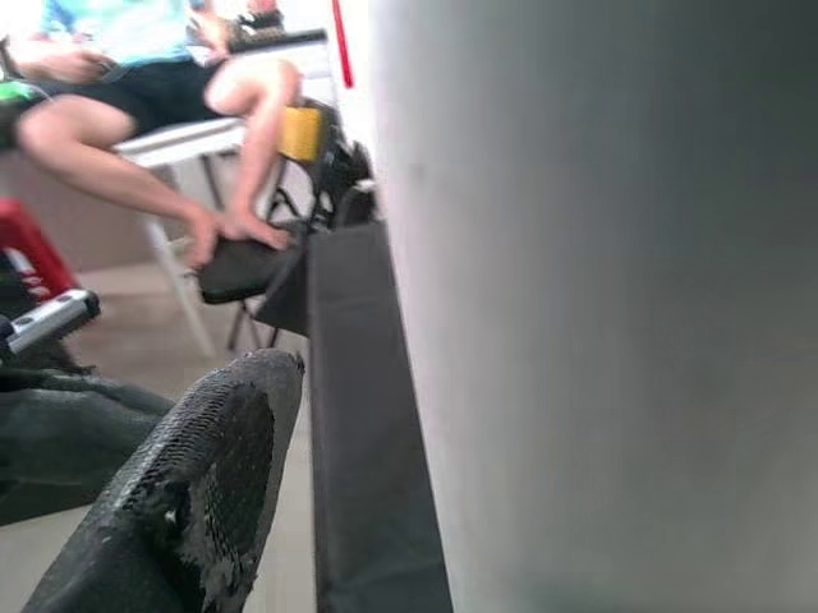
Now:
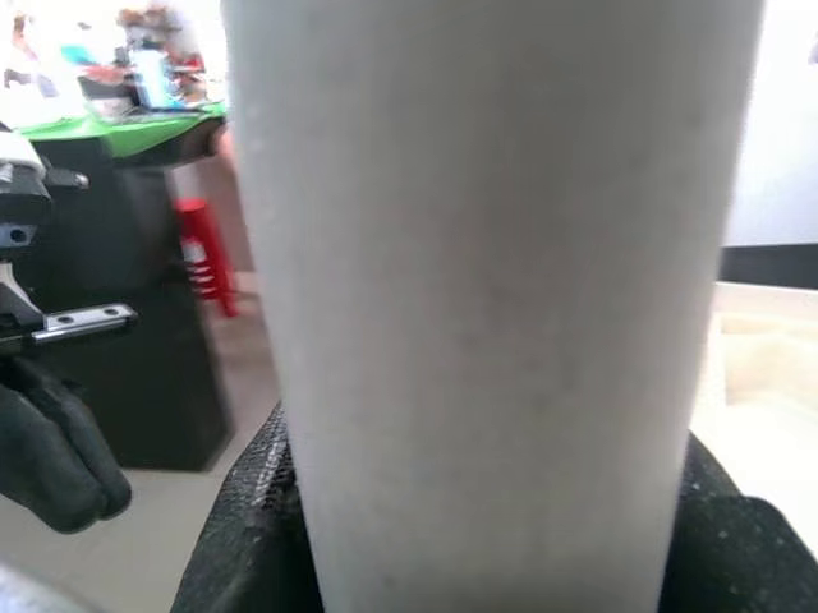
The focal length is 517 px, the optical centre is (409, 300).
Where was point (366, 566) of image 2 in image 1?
out of view
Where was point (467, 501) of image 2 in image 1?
out of view
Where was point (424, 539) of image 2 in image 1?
out of view
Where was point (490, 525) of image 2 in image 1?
out of view
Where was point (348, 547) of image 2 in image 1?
out of view
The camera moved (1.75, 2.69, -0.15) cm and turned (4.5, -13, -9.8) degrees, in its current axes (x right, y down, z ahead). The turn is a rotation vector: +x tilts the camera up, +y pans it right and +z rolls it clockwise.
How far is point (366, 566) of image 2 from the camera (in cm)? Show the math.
In image 1: out of view, so can't triangulate
Estimated depth ~ 5.5 cm
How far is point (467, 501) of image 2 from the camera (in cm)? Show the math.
In image 1: out of view, so can't triangulate
Estimated depth ~ 5.4 cm
